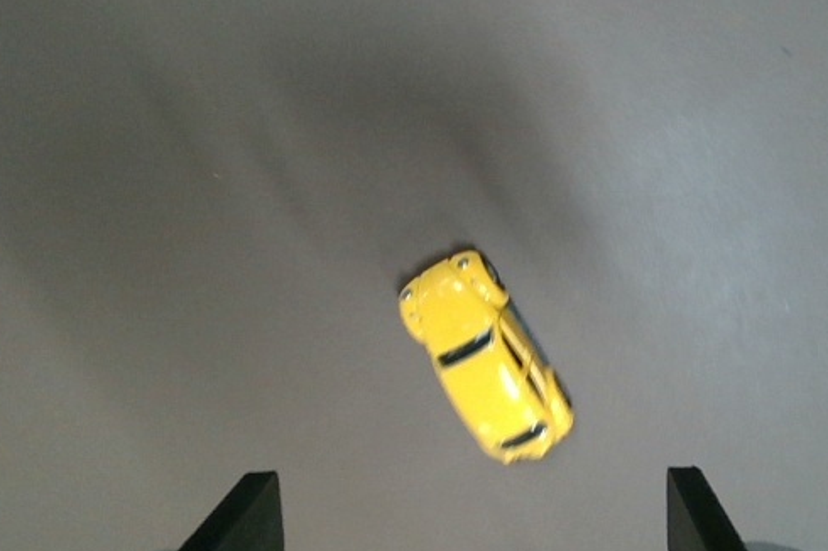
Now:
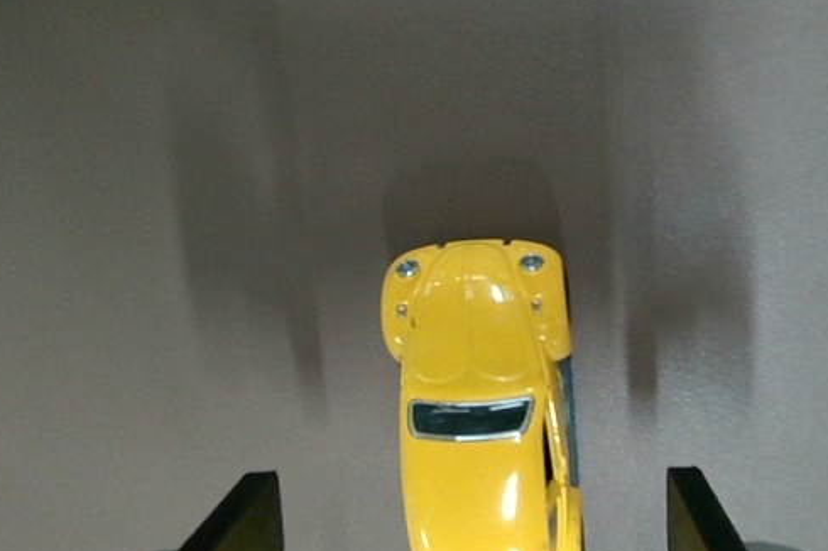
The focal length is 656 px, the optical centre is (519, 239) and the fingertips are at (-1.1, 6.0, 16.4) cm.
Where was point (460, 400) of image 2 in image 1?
[458, 344]
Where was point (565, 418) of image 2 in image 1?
[521, 329]
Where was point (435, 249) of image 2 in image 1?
[419, 281]
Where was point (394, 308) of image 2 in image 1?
[408, 315]
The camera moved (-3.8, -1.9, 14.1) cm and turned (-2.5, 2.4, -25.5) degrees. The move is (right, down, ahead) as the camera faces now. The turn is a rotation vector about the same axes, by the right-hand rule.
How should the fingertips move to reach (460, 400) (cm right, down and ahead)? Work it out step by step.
Match in image 1: (458, 344)
Lens distortion: small
Corrected for the turn = (458, 344) rotated by (2.5, -2.4, 25.5) degrees = (398, 274)
Parallax in y = 274 - 400 = -126 px
Pixels from centre = 274 - 239 = 35 px
Depth = (focal length * move down - pixels from centre * move ahead) / parallax = (656 * (-1.9) - 35 * 14.1) / (-126) = (-1246.4 - 493.5) / (-126) = -1739.9 / (-126) = 13.8 cm
Right of the camera = (x - centre x) * depth / focal length = (460 - 519) * 13.8 / 656 = -1.2 cm
Down from the camera = (y - centre y) * depth / focal length = (400 - 239) * 13.8 / 656 = 3.4 cm
From the fingertips = (right, down, depth) - fingertips = (-1.2, 3.4, 13.8) - (-1.1, 6.0, 16.4) = (-0.1, -2.6, -2.6) cm
Between the fingers? no
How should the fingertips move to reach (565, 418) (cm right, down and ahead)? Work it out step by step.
Match in image 1: (521, 329)
Lens distortion: small
Corrected for the turn = (521, 329) rotated by (2.5, -2.4, 25.5) degrees = (462, 287)
Parallax in y = 287 - 418 = -131 px
Pixels from centre = 287 - 239 = 48 px
Depth = (focal length * move down - pixels from centre * move ahead) / parallax = (656 * (-1.9) - 48 * 14.1) / (-131) = (-1246.4 - 676.8) / (-131) = -1923.2 / (-131) = 14.7 cm
Right of the camera = (x - centre x) * depth / focal length = (565 - 519) * 14.7 / 656 = 1.0 cm
Down from the camera = (y - centre y) * depth / focal length = (418 - 239) * 14.7 / 656 = 4.0 cm
From the fingertips = (right, down, depth) - fingertips = (1.0, 4.0, 14.7) - (-1.1, 6.0, 16.4) = (2.1, -2.0, -1.7) cm
Between the fingers? no
